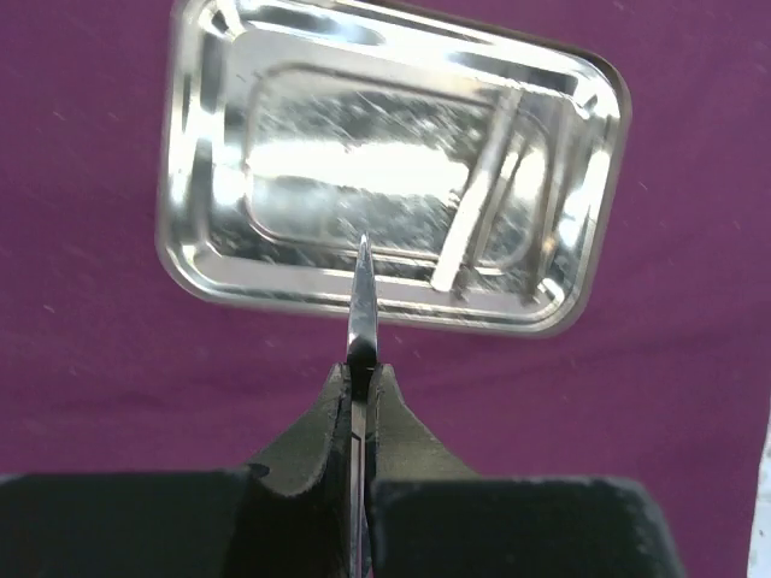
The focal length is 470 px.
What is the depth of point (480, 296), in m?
0.28
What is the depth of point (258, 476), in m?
0.07
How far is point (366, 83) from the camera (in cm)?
24.7
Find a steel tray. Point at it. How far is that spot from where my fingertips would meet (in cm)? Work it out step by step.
Where the fingertips would meet: at (367, 370), depth ~ 14.8 cm
Steel tray: at (328, 123), depth ~ 24.8 cm
Forward = object depth - fingertip depth = 24.8 - 14.8 = 10.0 cm
Right of the fingertips ~ -2.6 cm
Down from the fingertips ~ -11.4 cm
Total distance = sqrt(forward**2 + right**2 + down**2) = sqrt(10.0**2 + (-2.6)**2 + (-11.4)**2) = 15.4 cm
